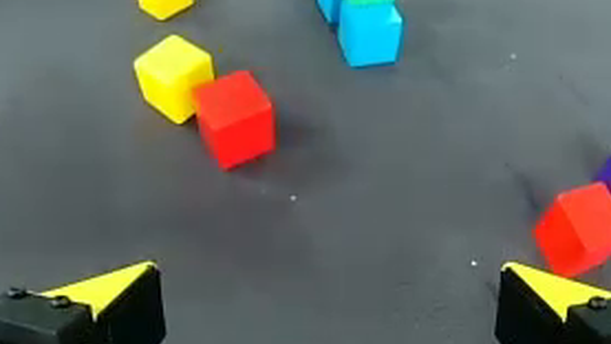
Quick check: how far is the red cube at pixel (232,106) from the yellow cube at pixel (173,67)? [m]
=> 0.044 m or so.
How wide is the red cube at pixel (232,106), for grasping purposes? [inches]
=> Best guess: 1.3 in.
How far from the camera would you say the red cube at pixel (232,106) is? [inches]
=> Roughly 8.1 in.
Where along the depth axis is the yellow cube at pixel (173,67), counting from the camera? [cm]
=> I'd say 22.2 cm.
